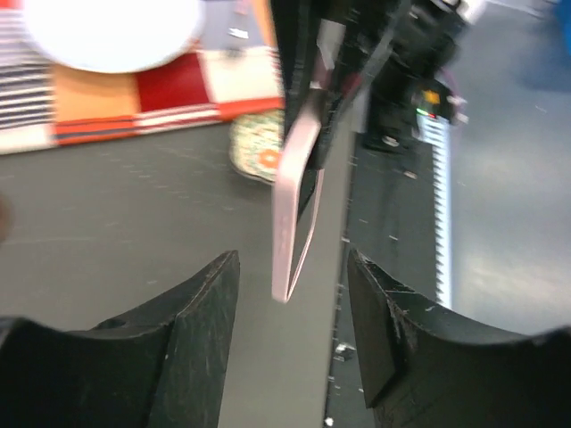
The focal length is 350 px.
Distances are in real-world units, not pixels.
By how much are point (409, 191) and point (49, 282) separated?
0.409 meters

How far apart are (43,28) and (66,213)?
8.96 inches

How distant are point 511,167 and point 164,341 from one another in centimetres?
53.0

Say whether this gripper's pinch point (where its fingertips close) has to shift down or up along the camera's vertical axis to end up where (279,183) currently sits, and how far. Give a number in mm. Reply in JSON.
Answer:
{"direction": "up", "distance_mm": 34}

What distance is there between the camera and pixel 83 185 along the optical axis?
14.98 inches

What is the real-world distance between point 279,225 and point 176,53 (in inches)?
13.12

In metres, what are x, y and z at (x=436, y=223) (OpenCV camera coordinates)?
(0.179, 0.011, 0.424)

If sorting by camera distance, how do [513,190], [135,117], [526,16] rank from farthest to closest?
[526,16] > [513,190] > [135,117]

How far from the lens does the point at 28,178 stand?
0.374 meters

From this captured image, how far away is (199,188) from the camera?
400 mm

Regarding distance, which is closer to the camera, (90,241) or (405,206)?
(90,241)

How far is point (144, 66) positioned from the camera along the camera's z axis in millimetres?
402

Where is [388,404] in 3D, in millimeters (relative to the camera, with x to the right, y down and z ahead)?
(25, 48, 87)

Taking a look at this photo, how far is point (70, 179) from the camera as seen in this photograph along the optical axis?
381 millimetres

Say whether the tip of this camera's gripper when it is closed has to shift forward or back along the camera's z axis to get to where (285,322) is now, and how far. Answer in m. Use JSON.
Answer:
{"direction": "forward", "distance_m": 0.211}

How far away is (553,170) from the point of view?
482 mm

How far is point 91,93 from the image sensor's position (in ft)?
1.368

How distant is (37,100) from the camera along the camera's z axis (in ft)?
1.330

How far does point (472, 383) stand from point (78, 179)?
1.398 ft

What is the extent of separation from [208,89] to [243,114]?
85mm

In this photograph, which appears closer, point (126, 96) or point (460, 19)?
point (460, 19)

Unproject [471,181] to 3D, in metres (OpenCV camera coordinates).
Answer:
(0.239, -0.044, 0.455)

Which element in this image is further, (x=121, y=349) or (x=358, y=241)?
(x=358, y=241)

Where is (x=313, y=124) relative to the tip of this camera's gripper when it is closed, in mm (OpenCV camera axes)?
(11, -63, 21)

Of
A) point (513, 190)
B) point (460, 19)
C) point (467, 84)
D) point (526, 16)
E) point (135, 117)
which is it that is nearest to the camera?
point (460, 19)

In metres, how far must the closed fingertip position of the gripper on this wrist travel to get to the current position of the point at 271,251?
0.240

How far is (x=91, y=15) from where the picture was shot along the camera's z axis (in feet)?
1.450
